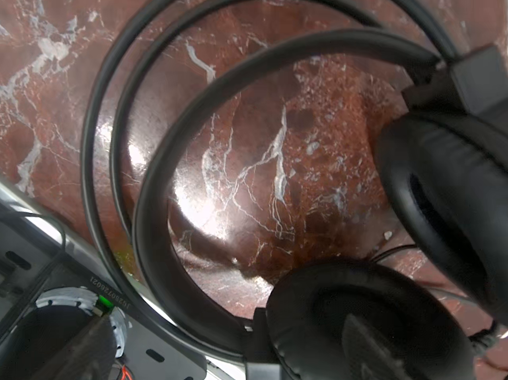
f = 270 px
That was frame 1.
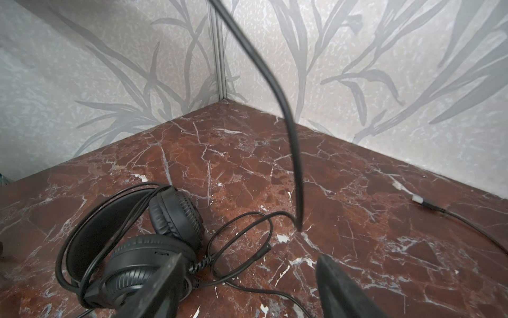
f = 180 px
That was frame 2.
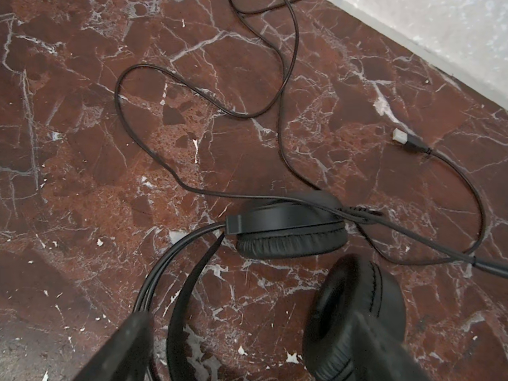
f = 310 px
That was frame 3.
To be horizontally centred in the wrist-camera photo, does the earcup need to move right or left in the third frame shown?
Left

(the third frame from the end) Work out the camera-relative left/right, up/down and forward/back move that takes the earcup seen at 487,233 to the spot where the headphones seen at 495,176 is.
Right by 0.0 inches, then up by 0.7 inches, then back by 0.1 inches

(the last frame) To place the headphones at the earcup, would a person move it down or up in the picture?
Down

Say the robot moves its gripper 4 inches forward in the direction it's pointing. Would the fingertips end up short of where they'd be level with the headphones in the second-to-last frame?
No

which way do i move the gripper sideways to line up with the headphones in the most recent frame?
Right

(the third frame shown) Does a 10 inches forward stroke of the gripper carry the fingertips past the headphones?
Yes

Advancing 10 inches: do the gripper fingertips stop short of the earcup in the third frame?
No

